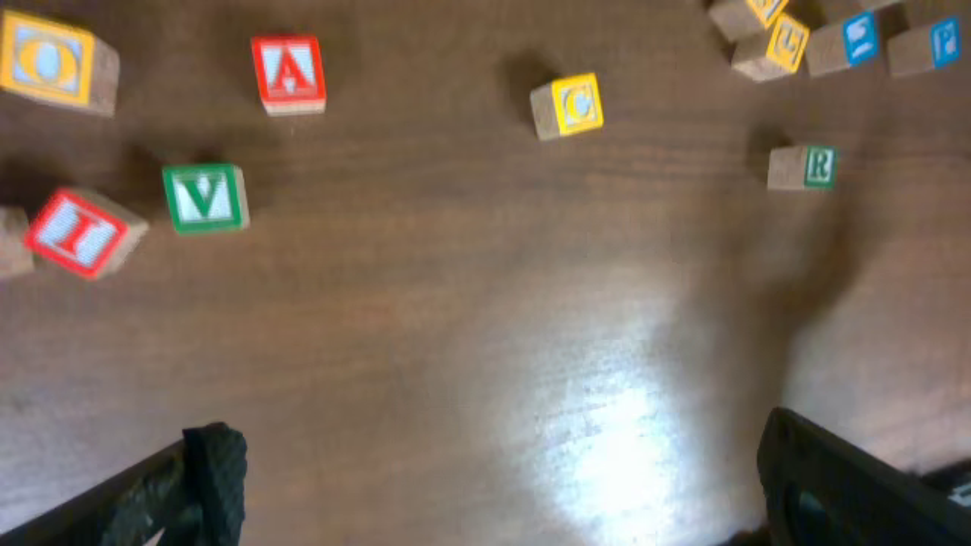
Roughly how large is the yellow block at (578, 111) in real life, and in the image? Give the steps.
Real size ≈ 3.0 cm
Edges: (572, 78), (582, 130)
Size in pixels = √((582 - 572)² + (130 - 78)²) = 53 px
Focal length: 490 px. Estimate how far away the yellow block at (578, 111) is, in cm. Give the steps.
Distance from the camera = focal length · real size / size in pixels = 490 · 3.0 / 53 = 27.7 cm
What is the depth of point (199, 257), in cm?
25.9
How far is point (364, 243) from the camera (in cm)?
28.6
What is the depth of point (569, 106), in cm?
28.4
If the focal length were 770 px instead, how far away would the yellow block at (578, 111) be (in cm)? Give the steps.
Distance from the camera = focal length · real size / size in pixels = 770 · 3.0 / 53 = 43.6 cm
